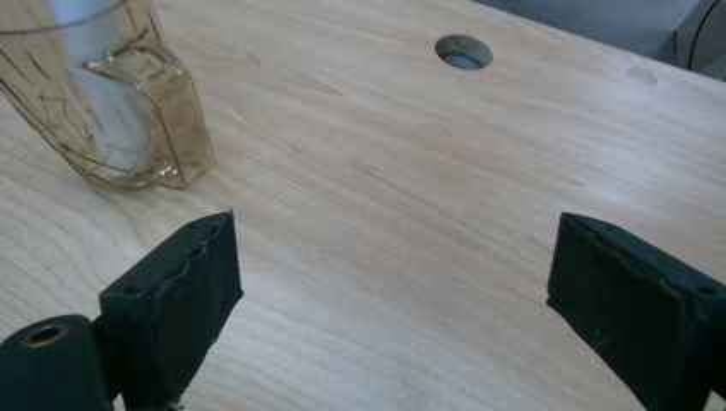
The camera depth at the cup located at (110,95) is 15.9 cm.
From the lens, point (350,194) is about 22.7 cm away.
The camera sees point (394,300) at a depth of 19.2 cm.
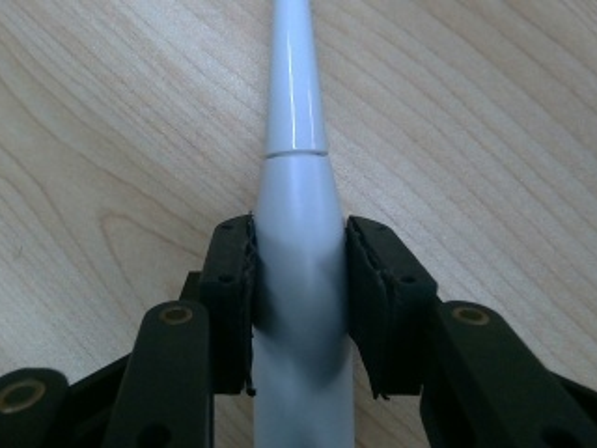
The camera depth at the electric toothbrush located at (295,187) is 8.5 cm.
From the lens, point (471,174) is about 11.7 cm away.
The camera sees point (183,56) at a depth of 11.2 cm.
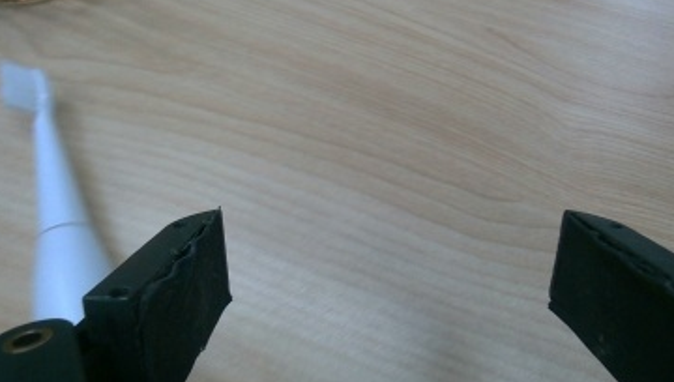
The camera depth at the toothbrush located at (55,212) is 13.7 cm.
From the lens, point (495,360) is about 13.2 cm away.
The camera sees point (274,336) at a depth of 13.5 cm.
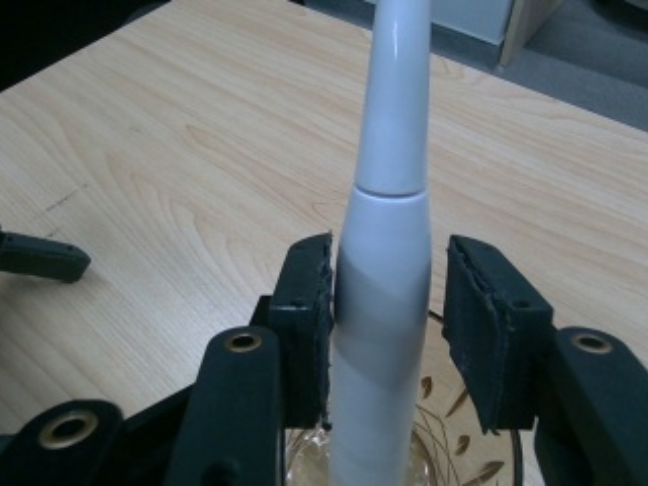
The camera depth at the white electric toothbrush located at (383,252) is 8.4 cm.
From the lens, point (580,179) is about 27.3 cm away.
The camera sees point (511,223) at a depth of 25.7 cm.
